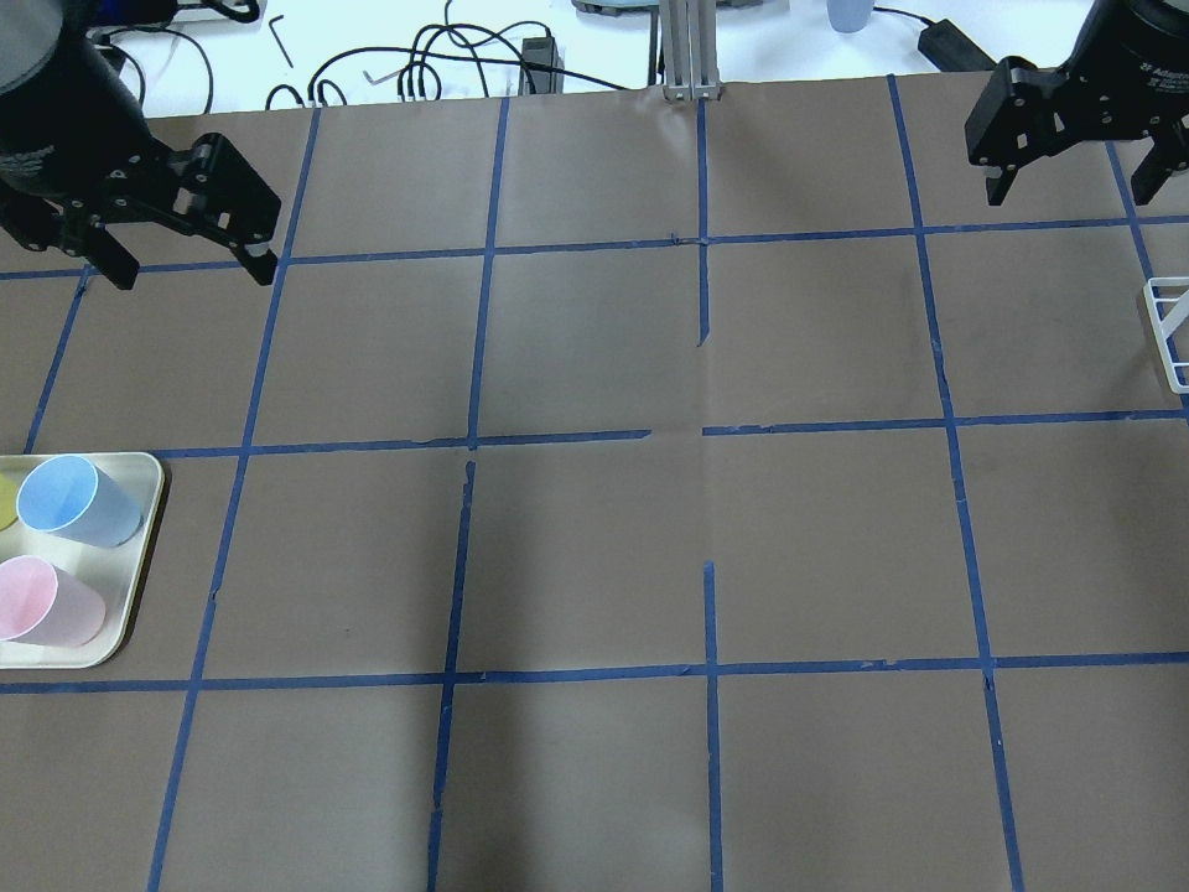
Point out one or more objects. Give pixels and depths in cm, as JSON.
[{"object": "black power adapter", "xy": [943, 43], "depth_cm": 116.3}, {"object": "pink cup", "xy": [27, 599], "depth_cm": 81.0}]
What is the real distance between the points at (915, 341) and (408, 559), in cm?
56.4
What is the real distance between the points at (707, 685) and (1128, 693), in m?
0.370
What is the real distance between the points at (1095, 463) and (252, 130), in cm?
106.6
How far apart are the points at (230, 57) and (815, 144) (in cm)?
88.2
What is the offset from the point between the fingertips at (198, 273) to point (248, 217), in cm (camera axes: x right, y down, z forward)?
6.6, -1.7, -6.8
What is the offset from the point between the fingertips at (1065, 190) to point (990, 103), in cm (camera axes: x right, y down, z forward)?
-7.3, -2.8, -7.0
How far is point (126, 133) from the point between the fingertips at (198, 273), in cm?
12.7
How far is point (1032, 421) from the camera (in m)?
0.867
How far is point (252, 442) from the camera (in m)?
0.906
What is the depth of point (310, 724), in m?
0.783
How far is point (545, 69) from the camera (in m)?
1.183
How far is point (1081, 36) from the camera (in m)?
0.441
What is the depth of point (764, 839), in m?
0.721
